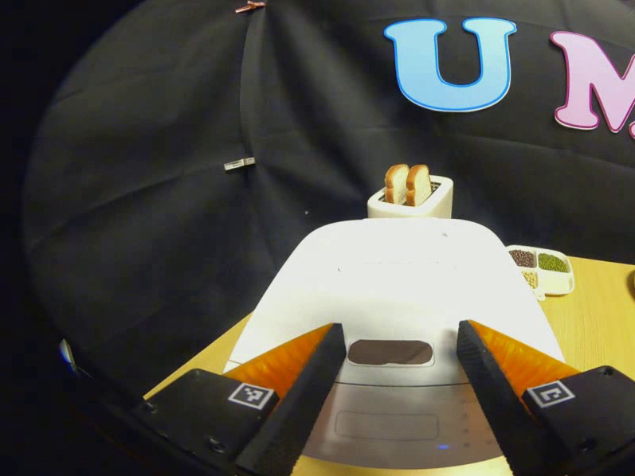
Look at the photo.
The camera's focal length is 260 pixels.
What distance separates point column 558, row 118 from the camera? In cm, please. It's about 30.0 centimetres away.
I'm wondering how far point column 200, row 168 is from point column 445, row 92. In cm, please. I get 72.9 centimetres.
Which of these is closer to the viewer: point column 507, row 81 or point column 445, row 92? Point column 507, row 81.
Say how far point column 308, row 351 is from point column 434, row 196. In cm, please. That's roughly 38.1 centimetres.
Give an estimate of the distance between point column 474, row 67 and point column 507, row 81. In cm, please. Around 8.5 centimetres, point to point.
Of point column 474, row 67 and point column 200, row 168, which one is farther from the camera? Point column 200, row 168 sits farther back.
Compared with point column 434, row 196, is point column 308, row 351 farther from the camera? True or false? false
